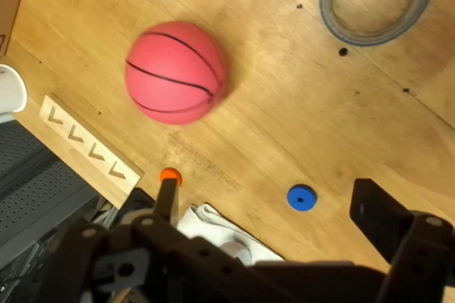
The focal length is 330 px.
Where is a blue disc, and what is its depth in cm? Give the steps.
Position in the image: (301, 197)
Opposite edges: (290, 189), (313, 206)
Span in pixels = √((313 - 290)² + (206 - 189)²) = 29 px
Physical span ≈ 3.9 cm
Depth = focal length · physical span / span in pixels = 330 · 3.9 / 29 = 44.4 cm
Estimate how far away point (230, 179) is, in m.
0.48
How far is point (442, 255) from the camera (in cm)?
9.1
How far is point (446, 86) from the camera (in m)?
0.34
